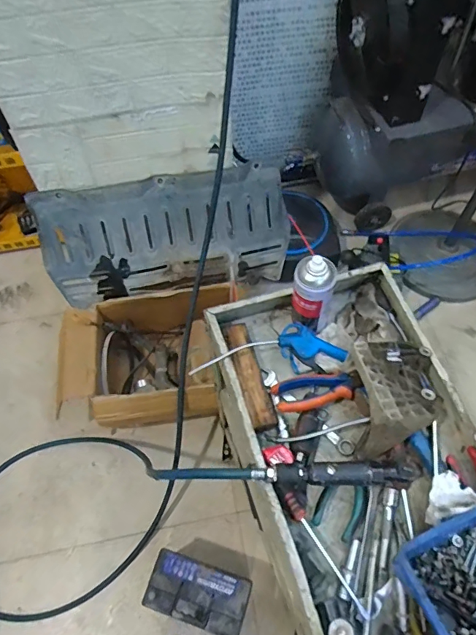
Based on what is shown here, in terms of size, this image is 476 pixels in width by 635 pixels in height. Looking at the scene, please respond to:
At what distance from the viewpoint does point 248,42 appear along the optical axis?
1.556 meters

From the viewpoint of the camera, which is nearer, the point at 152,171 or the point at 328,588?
the point at 328,588

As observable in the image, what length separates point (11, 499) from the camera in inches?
51.74

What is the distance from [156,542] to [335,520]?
77.8cm

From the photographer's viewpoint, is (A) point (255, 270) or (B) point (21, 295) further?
(B) point (21, 295)

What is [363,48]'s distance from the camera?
1311 millimetres

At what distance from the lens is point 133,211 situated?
131.0 cm

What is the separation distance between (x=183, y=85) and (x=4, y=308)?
42.22 inches

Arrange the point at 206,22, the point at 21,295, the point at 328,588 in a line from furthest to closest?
the point at 21,295 → the point at 206,22 → the point at 328,588

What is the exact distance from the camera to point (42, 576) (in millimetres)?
1227

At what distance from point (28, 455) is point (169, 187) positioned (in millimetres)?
927

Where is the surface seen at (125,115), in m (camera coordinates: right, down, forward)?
(-0.288, -0.515, 1.148)

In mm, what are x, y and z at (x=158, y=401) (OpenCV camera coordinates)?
(-219, 231, 1241)

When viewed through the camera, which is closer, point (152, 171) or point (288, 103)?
point (152, 171)

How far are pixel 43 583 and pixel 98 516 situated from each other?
0.209 meters

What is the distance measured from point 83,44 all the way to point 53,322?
3.106ft

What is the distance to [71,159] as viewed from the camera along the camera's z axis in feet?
3.977

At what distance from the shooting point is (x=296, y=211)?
5.991ft

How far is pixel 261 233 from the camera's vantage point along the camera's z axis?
57.57 inches

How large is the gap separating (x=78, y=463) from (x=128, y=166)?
0.894 meters

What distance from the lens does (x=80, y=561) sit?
1.243 m

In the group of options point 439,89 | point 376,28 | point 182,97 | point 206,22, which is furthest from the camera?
point 439,89

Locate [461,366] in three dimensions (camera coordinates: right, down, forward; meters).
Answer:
(0.762, 0.166, 1.536)
